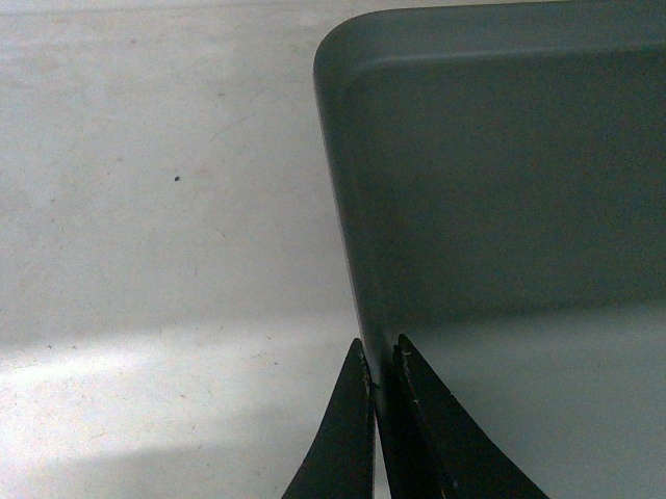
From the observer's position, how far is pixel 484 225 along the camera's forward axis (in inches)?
4.98

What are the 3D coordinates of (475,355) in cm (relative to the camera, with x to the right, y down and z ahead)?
(3.4, 2.5, 10.4)

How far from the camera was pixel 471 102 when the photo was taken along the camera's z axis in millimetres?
153

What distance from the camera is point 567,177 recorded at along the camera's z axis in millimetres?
139

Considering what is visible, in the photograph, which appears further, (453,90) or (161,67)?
(161,67)

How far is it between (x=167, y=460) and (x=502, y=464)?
0.101 metres

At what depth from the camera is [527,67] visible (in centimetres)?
16.5

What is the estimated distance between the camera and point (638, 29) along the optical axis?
172 mm

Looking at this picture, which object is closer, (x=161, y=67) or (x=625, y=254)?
(x=625, y=254)

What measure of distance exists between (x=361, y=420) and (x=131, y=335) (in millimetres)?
106

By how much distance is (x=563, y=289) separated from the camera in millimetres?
115

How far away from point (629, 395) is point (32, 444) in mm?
167

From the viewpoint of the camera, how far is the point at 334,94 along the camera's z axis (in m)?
0.153

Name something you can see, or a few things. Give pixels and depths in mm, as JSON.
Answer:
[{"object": "pale shelf board", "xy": [157, 208], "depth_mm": 176}, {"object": "tray", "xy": [500, 187], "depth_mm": 134}]

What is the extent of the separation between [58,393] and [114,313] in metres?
0.030

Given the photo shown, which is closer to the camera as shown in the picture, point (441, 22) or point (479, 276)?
point (479, 276)

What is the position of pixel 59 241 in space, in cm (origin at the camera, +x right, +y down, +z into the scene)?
(-11.1, -0.5, 16.7)

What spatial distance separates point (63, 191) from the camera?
0.593 ft
